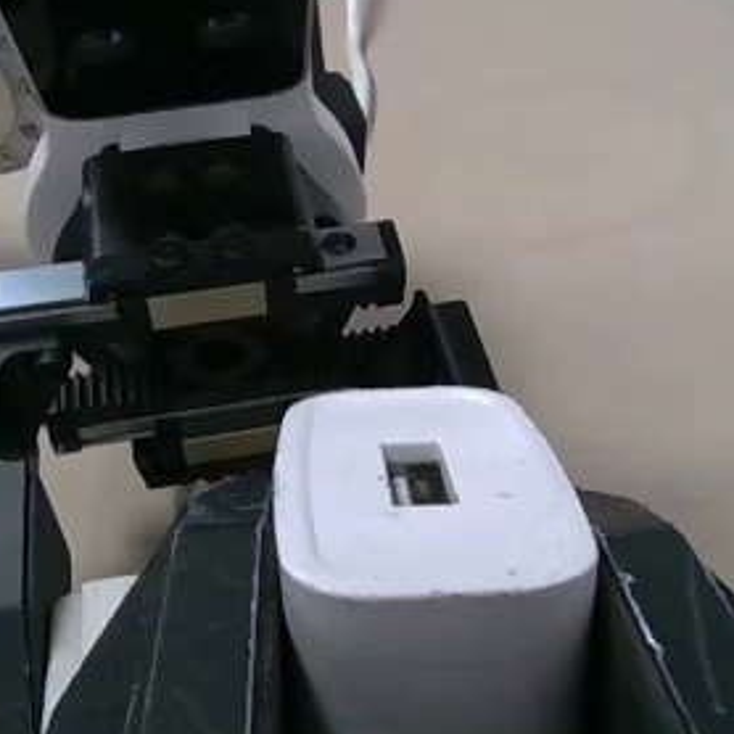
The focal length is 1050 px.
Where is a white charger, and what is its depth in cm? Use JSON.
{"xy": [436, 550], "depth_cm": 7.0}
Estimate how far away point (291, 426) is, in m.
0.09
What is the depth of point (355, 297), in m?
0.16
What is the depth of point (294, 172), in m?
0.17
